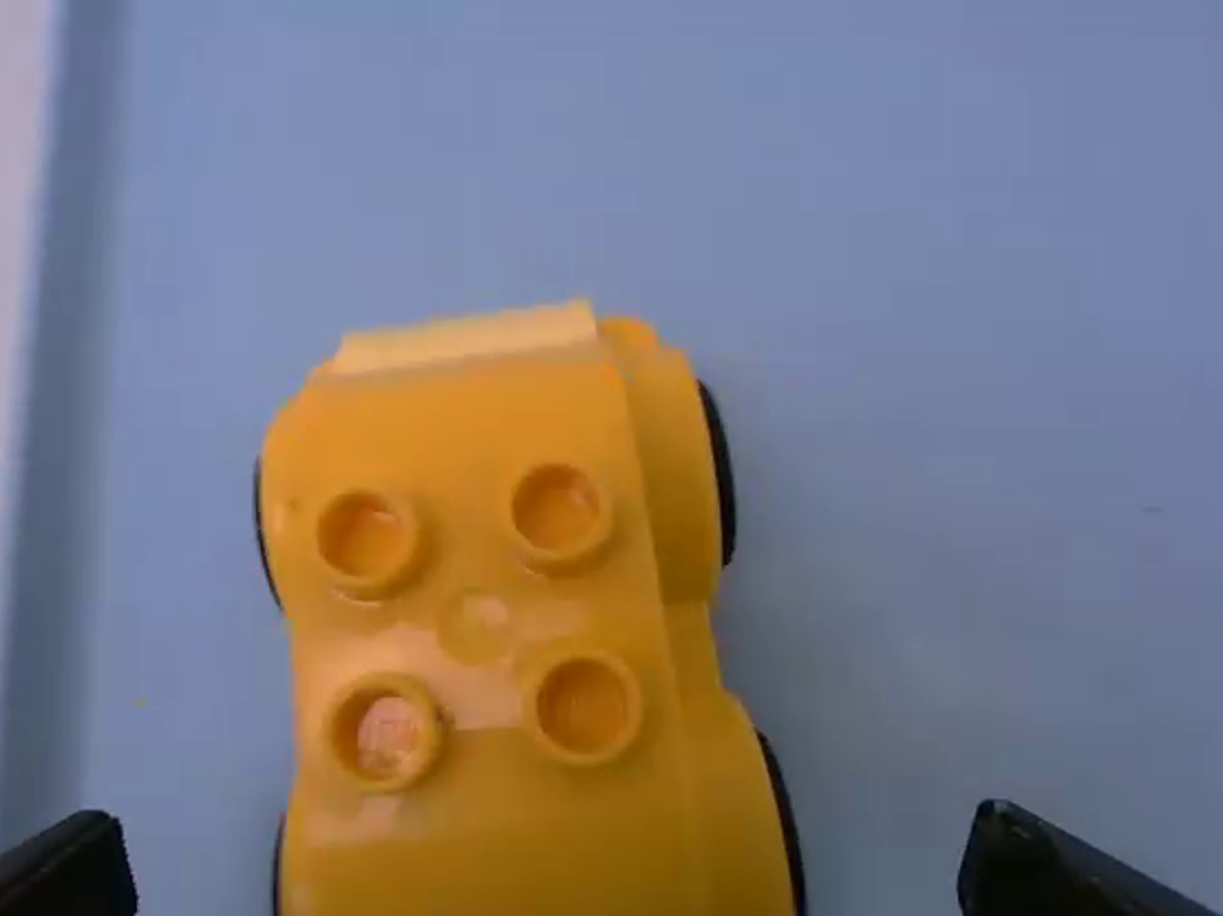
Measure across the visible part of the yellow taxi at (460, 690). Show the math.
Physical span ≈ 4.1 cm
Endpoints: (297, 699), (721, 677)
Span in pixels = √((721 − 297)² + (699 − 677)²) = 425 px
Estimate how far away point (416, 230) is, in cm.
15.3
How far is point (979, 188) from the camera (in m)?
0.147
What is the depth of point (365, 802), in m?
0.077
